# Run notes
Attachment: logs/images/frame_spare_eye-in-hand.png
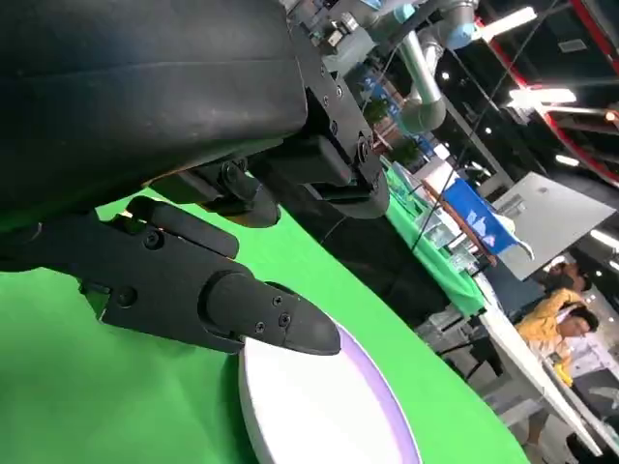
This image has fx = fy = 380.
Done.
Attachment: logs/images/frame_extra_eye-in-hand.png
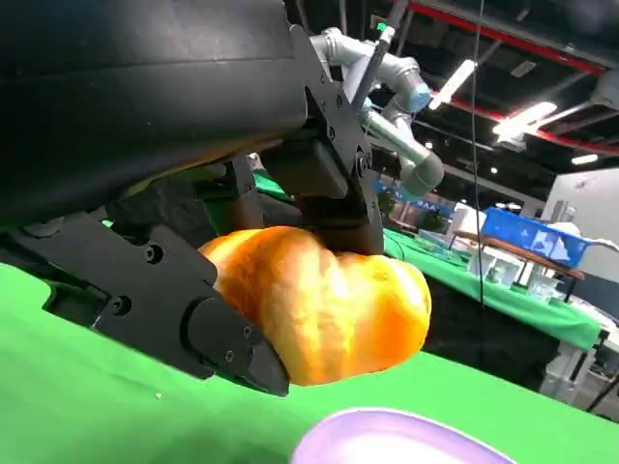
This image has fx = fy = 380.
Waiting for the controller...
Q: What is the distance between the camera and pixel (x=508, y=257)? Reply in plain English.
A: The image puts pixel (x=508, y=257) at a depth of 897 mm.
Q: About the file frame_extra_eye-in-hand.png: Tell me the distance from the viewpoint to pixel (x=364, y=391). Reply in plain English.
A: Relative to the camera, pixel (x=364, y=391) sits at a depth of 318 mm.
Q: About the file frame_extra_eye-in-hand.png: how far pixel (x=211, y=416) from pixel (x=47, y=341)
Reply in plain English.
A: A straight line from pixel (x=211, y=416) to pixel (x=47, y=341) would be 110 mm long.
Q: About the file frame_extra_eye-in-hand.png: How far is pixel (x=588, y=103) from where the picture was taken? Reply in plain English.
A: The camera depth at pixel (x=588, y=103) is 4407 mm.
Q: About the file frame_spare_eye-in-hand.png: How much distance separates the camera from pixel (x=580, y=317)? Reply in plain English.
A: Relative to the camera, pixel (x=580, y=317) sits at a depth of 2796 mm.
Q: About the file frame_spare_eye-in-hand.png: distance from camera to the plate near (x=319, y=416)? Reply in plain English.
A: From the lens, the plate near (x=319, y=416) is about 287 mm away.
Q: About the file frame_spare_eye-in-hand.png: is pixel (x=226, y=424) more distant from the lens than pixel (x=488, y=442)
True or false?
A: false
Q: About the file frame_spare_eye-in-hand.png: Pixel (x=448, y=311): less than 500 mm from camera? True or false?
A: false
